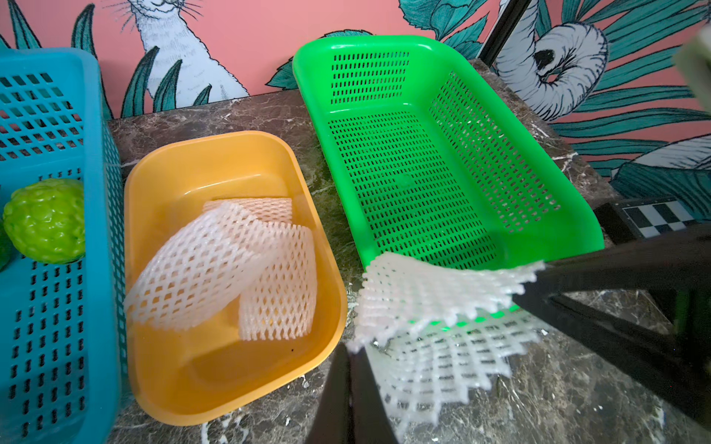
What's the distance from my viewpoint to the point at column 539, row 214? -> 30.4cm.
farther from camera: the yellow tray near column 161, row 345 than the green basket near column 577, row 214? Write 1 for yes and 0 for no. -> 0
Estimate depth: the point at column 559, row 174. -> 29.0cm.
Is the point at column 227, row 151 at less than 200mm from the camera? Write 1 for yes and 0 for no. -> 0
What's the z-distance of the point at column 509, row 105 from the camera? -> 51.4cm.
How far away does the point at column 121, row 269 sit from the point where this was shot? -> 19.2cm.
